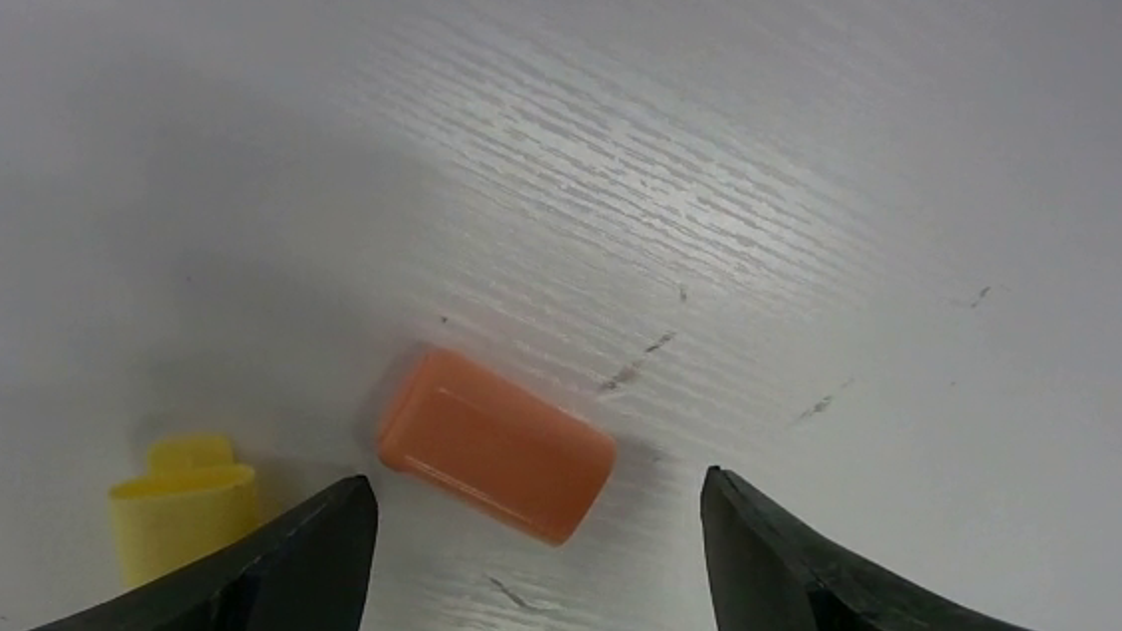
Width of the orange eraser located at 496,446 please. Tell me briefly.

Around 0.02 m, I'd say.

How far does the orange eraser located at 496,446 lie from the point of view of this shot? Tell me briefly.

Roughly 0.14 m.

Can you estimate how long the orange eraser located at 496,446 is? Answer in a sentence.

It comes to about 0.04 m.

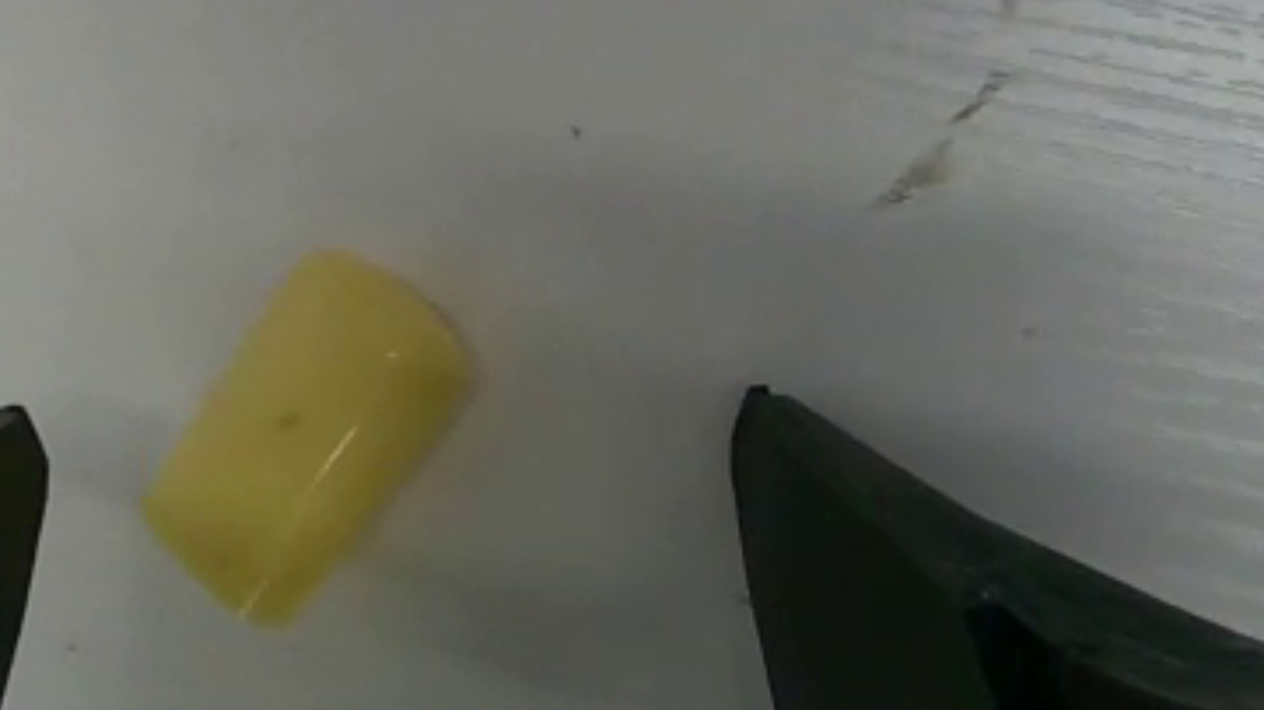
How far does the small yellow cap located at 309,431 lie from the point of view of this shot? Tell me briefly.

Roughly 0.16 m.

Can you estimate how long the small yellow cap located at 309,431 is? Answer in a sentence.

It comes to about 0.04 m.

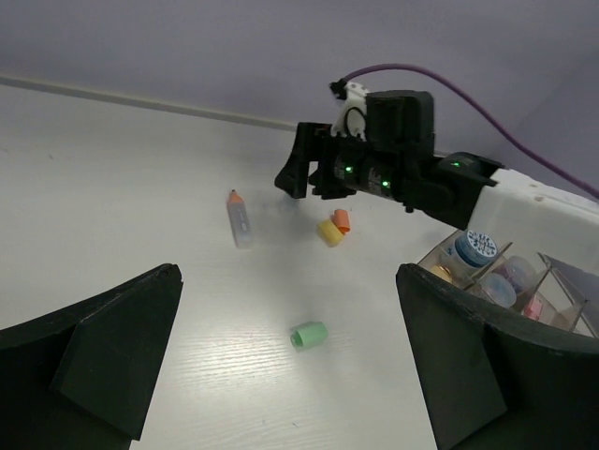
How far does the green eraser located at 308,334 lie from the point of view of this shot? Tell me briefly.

Roughly 0.46 m.

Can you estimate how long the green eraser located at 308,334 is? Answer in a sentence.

It comes to about 0.05 m.

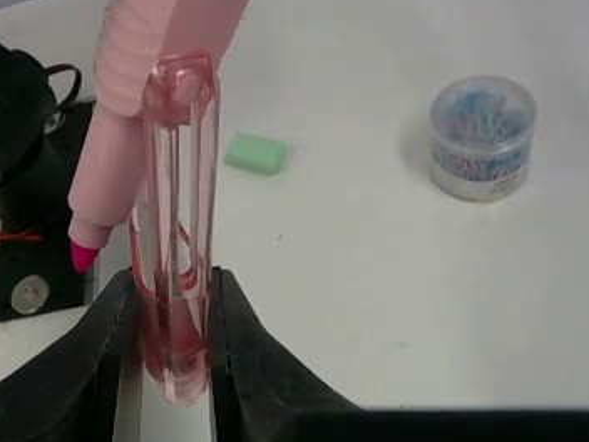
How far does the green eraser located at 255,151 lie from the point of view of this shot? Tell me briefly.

Roughly 0.47 m.

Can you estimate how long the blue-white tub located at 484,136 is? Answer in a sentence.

It comes to about 0.08 m.

